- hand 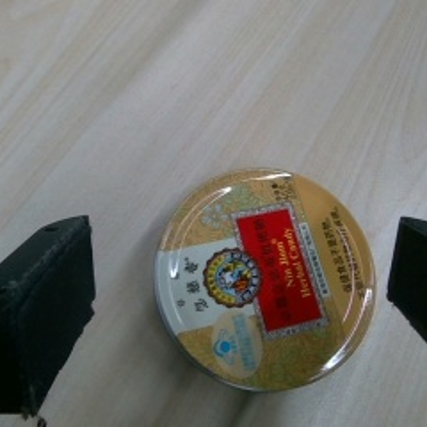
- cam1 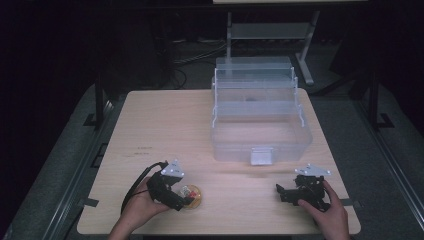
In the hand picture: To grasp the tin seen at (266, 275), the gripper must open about 6.9 centimetres.
